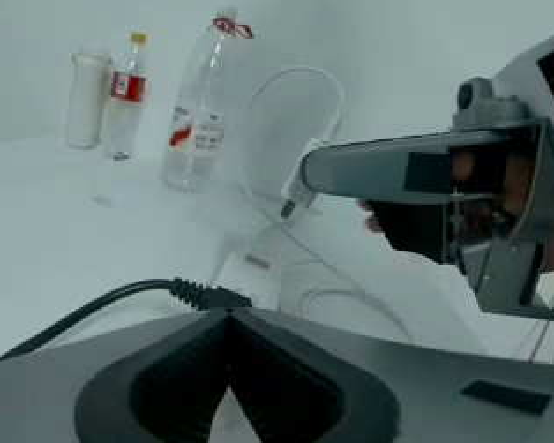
The spot at (180, 290) sits 16 centimetres from the camera.
The spot at (179, 163) and the spot at (122, 217) sit about 15 centimetres from each other.
The spot at (202, 258) lies at a distance from the spot at (94, 195) of about 18 centimetres.
The distance of the spot at (452, 168) from the spot at (180, 290) is about 17 centimetres.
Between the spot at (94, 195) and the spot at (452, 168), the one that lies farther from the camera is the spot at (94, 195).
Checking the spot at (179, 163) against the spot at (202, 258), the farther from the camera turns out to be the spot at (179, 163).
The depth of the spot at (457, 85) is 47 centimetres.
The distance from the camera to the spot at (122, 217) is 29 centimetres.
